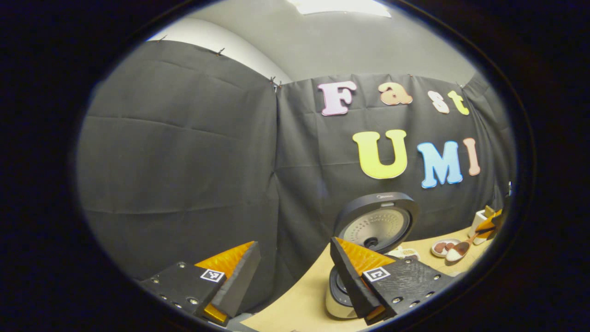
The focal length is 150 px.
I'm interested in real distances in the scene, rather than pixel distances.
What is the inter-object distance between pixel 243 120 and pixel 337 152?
618mm

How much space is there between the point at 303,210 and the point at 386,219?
25.48 inches

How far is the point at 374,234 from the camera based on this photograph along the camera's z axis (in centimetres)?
32.7

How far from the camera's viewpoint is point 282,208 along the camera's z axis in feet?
3.118

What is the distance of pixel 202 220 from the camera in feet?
1.648

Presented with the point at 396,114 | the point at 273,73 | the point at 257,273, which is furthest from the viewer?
the point at 273,73

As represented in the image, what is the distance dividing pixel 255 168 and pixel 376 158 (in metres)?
0.723

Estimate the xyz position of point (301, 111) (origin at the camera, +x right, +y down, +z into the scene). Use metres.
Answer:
(0.039, -0.461, 1.029)

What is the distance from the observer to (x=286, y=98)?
1100 mm

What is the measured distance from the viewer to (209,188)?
1.874ft

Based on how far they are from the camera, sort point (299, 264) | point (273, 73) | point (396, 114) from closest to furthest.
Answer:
point (396, 114) → point (299, 264) → point (273, 73)

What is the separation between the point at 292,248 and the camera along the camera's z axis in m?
0.899

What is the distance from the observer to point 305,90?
3.448ft

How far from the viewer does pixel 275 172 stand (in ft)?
3.308

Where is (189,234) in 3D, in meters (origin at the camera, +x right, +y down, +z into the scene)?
(-0.438, 0.318, 0.426)

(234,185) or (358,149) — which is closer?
(234,185)

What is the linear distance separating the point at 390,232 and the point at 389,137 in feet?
2.189

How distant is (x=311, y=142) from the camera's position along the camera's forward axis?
0.951m

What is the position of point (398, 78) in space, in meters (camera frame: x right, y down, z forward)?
(0.817, -0.795, 0.749)

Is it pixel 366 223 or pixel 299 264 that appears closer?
pixel 366 223

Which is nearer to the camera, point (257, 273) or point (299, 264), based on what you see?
point (257, 273)

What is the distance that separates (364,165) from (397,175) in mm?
214

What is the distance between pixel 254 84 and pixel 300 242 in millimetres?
1353
